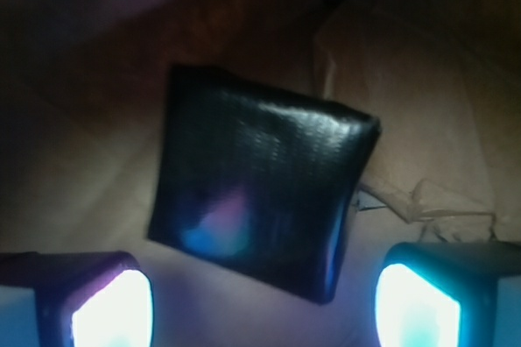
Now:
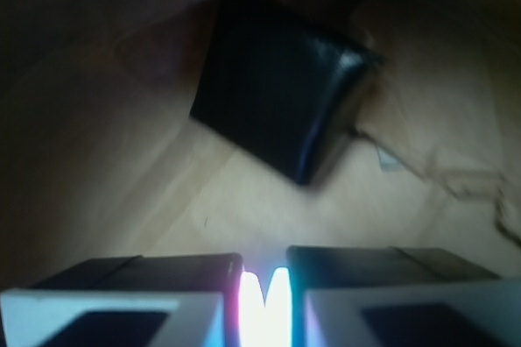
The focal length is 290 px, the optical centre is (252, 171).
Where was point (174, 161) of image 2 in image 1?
[110, 212]
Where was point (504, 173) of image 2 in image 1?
[495, 210]
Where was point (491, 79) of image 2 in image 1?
[473, 104]
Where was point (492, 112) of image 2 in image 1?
[477, 142]
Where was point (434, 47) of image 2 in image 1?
[409, 69]
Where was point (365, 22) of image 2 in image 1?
[331, 41]
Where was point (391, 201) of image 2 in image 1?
[374, 251]
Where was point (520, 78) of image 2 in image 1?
[504, 102]
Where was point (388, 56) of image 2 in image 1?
[359, 80]
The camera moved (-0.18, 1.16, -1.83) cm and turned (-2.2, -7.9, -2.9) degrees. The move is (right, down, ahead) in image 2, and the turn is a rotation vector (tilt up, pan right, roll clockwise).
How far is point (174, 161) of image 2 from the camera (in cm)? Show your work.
Same point in image 1: (110, 212)
Lens distortion: small
Without the rotation = (110, 212) rotated by (2.2, 7.9, 2.9) degrees = (156, 193)
Parallax in y = 193 − 161 = 32 px
Pixels from centre = 193 − 171 = 22 px
Depth = (focal length × move down − pixels from centre × move ahead) / parallax = (290 × 1.16 − 22 × (-1.83)) / 32 = (336.4 − (-40.26)) / 32 = 376.66 / 32 = 11.8 cm
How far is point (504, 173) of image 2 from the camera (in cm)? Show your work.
Same point in image 1: (495, 210)
Lens distortion: too large to triangulate
Estimated depth ≈ 8.5 cm
